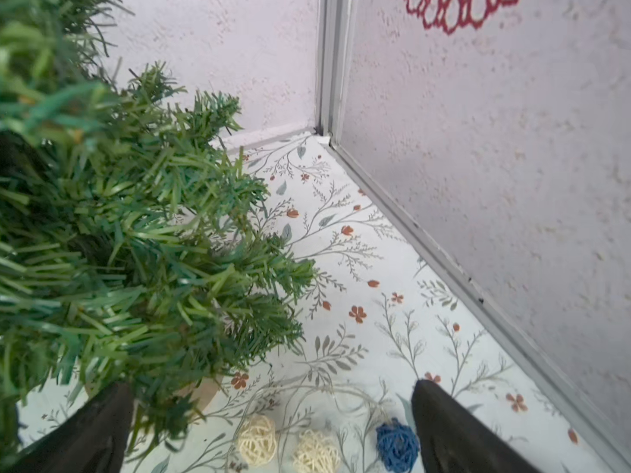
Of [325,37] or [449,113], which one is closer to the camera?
[449,113]

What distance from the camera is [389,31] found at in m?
0.366

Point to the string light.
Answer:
(315, 458)

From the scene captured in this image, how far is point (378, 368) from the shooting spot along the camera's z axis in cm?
27.3

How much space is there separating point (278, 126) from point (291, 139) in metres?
0.054

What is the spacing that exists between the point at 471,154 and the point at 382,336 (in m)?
0.202

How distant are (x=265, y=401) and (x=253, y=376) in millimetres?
22

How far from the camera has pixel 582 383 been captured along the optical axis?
31.7 centimetres

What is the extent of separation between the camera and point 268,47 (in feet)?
1.465

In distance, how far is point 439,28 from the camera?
0.313 metres

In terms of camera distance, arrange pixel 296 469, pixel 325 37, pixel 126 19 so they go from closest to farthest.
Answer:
pixel 296 469 → pixel 126 19 → pixel 325 37

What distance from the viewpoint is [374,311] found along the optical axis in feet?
1.010

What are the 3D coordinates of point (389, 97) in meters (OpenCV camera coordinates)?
(0.094, -0.172, 0.400)

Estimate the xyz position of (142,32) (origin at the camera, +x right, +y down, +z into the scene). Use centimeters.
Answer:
(-23.1, -25.3, 35.2)

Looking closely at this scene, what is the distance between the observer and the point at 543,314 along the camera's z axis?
32.9 cm

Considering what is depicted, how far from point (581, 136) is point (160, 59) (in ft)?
1.540

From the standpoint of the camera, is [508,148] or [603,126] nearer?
[603,126]

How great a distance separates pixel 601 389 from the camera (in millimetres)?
306
